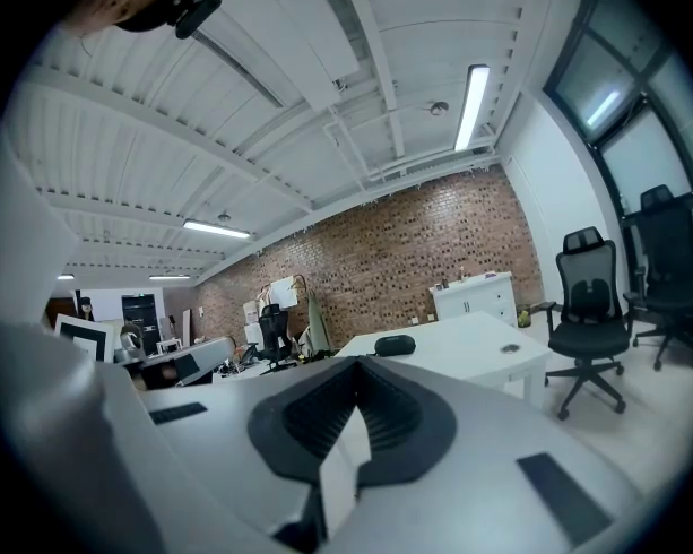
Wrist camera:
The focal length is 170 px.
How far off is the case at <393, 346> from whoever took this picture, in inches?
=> 25.1 inches
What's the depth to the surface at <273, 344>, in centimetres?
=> 234.3 centimetres
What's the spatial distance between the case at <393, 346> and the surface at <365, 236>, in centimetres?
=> 231.7 centimetres
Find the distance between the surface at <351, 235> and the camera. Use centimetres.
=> 285.4 centimetres
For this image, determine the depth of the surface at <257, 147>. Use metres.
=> 1.624 metres
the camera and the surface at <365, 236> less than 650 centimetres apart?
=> yes
